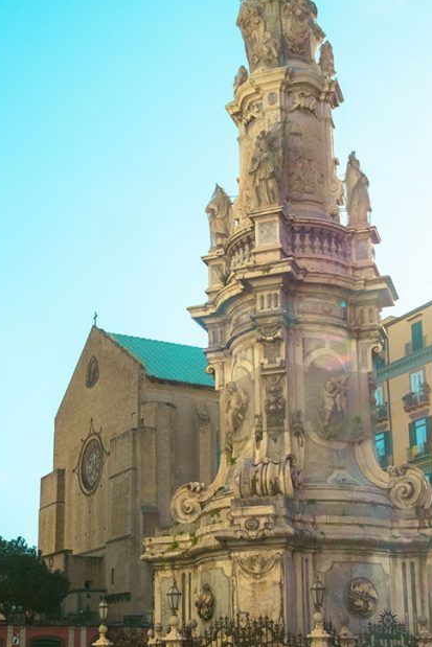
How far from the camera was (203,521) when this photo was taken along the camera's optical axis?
24.7 m

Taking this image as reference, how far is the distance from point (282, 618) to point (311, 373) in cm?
568

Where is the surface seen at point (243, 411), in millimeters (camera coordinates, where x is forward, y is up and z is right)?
(25049, -2003, 620)

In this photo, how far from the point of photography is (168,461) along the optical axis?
65958 mm

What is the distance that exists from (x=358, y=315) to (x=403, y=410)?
28.6 meters

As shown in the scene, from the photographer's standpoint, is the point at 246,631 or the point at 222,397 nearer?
the point at 246,631

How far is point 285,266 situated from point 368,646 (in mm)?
8367

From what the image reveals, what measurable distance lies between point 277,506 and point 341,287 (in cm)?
598

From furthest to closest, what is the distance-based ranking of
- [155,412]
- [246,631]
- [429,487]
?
[155,412] → [429,487] → [246,631]

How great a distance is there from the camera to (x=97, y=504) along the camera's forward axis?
71.2 meters

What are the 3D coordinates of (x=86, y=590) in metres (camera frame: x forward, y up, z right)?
(66.93, -16.20, -7.89)

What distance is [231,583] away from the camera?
22.6m

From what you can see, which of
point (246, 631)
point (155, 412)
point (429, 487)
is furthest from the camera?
point (155, 412)

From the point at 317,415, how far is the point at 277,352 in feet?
5.44

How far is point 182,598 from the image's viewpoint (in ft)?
81.3

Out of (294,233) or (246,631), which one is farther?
(294,233)

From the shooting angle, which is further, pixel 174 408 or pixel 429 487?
pixel 174 408

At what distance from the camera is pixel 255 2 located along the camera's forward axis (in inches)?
1119

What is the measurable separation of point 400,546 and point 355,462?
7.15ft

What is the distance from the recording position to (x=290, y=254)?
2551 cm

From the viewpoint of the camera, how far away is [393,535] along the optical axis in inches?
926

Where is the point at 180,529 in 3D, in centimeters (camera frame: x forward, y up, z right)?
(2573, -481, -83)

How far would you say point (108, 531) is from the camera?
6769 cm
